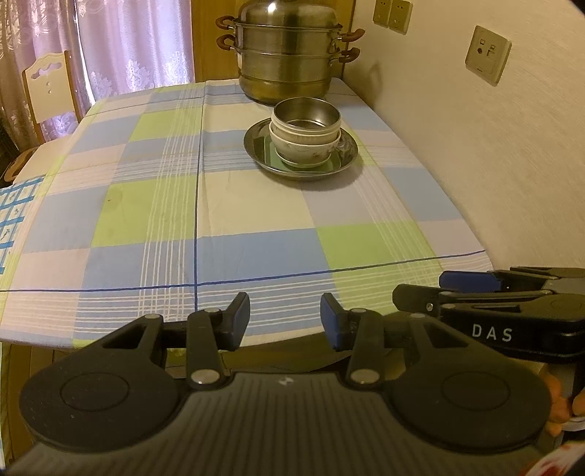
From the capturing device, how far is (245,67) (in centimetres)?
60.2

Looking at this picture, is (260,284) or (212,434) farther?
(260,284)

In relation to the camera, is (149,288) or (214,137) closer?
(149,288)

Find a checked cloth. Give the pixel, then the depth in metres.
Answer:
[227, 227], 0.397 metres

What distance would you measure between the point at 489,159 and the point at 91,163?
0.79 m

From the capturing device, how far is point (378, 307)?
327 millimetres

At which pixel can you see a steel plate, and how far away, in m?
(347, 156), 0.490 m

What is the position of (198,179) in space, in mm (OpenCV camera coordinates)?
(-154, -95, 461)

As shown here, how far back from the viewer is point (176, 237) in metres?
0.38

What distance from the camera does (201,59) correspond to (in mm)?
712

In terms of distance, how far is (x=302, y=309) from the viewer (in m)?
0.32

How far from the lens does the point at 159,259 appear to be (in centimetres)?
35.2

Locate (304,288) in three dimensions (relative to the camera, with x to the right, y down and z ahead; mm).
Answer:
(24, 70, 340)

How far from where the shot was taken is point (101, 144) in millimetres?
527

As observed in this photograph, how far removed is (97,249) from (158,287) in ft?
0.44

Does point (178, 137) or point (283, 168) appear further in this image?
point (178, 137)

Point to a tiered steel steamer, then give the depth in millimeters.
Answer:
(287, 54), 542 millimeters

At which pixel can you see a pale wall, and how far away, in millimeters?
(493, 165), 359 millimeters

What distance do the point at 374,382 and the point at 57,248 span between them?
1.615 ft

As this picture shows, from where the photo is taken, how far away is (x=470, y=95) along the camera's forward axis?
1.217ft

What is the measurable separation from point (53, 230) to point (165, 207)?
9.16 inches
